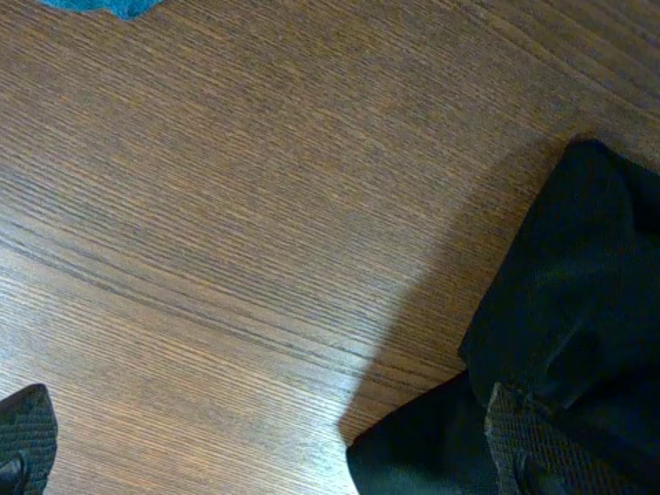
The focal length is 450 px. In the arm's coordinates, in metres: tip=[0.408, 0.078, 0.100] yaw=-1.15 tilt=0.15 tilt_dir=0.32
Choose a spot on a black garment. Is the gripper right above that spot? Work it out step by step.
Black garment: pixel (590, 332)
Spot straight below the gripper: (270, 250)
Error right in the picture ≈ 0.150 m
Error up in the picture ≈ -0.039 m
Picture right, in the arm's axes = (cos(yaw), sin(yaw)) = (cos(-1.15), sin(-1.15)) = (0.408, -0.913)
Picture up, in the arm's axes = (-sin(yaw), cos(yaw)) = (0.913, 0.408)
Move = error right × picture right + error up × picture up = 0.150 × (0.408, -0.913) + (-0.039) × (0.913, 0.408) = (0.026, -0.153) m
Target = tip + move = (0.408, 0.078) + (0.026, -0.153) = (0.434, -0.075) m
Length of the move = √(0.026² + (-0.153)²) = 0.155 m
Lined up (within 0.02 m)? 0.155 ≥ 0.02, so no
